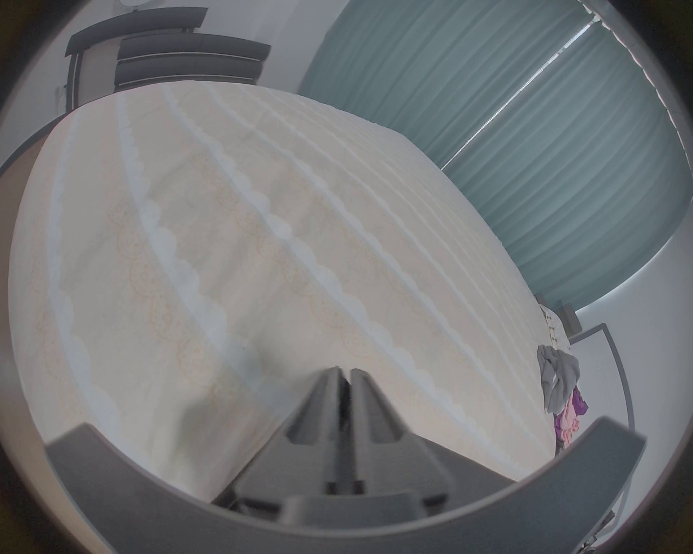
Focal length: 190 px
The vector from the surface at (259, 397) to the surface at (386, 136) has a length of 85 centimetres.
The vector from the surface at (338, 249) to the surface at (450, 376) has a length of 16 centimetres.
The vector from the surface at (325, 113) to the surface at (483, 154) has a length of 124 centimetres.
By my estimate, the surface at (483, 154) is 97 centimetres from the camera.
Ranking the surface at (259, 397) and the surface at (386, 136) by depth, the farther comes out as the surface at (386, 136).
Measured from the camera, the surface at (211, 412) is 6 centimetres away.
The z-distance from the camera to the surface at (338, 249) is 15 centimetres.
In the comparison between the surface at (450, 376) and the surface at (325, 113), the closer to the camera is the surface at (450, 376).
